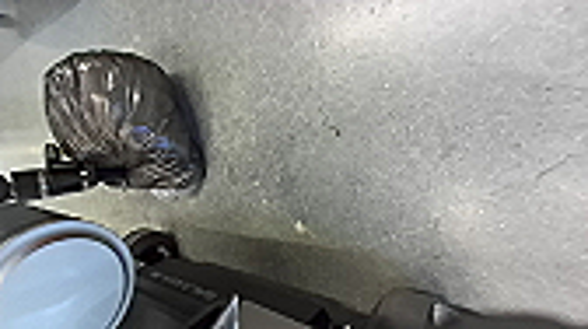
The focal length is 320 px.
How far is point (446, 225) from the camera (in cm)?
39.6
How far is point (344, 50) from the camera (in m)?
0.44
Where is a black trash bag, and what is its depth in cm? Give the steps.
Position in the image: (120, 124)
Edges: (50, 120), (190, 120)
Span in pixels = 190 − 50 = 140 px
Real span ≈ 25.0 cm
Distance from the camera = focal length × real span / span in pixels = 320 × 25.0 / 140 = 57.1 cm
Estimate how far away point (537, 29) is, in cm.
32.3
